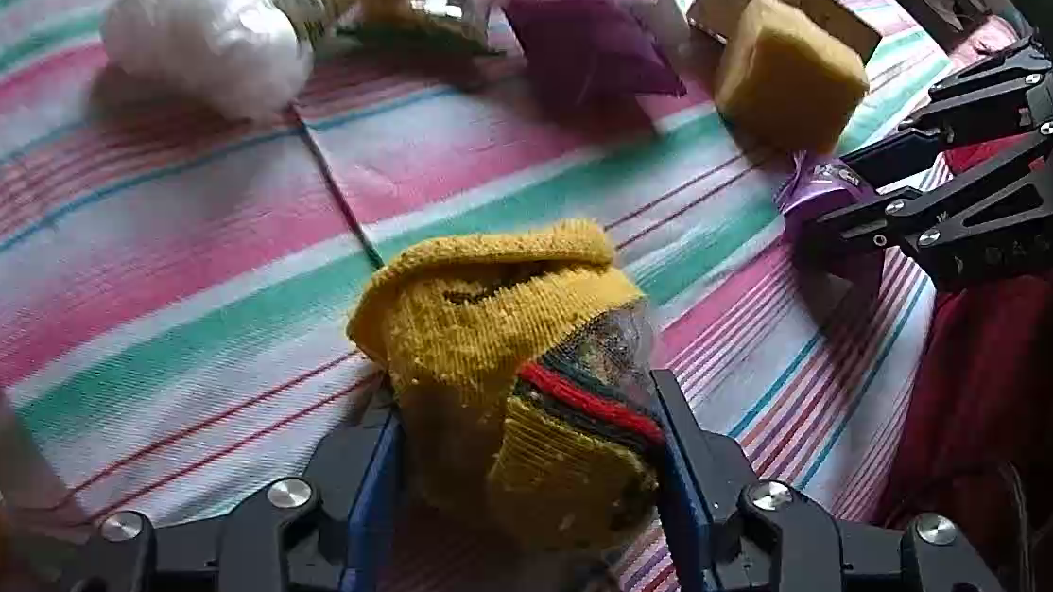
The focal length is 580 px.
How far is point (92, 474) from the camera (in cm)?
9.6
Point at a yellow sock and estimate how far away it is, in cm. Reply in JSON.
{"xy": [492, 325], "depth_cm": 10.1}
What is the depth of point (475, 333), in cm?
10.1
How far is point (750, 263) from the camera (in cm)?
20.8
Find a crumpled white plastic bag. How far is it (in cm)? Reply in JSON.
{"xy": [204, 32], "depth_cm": 14.1}
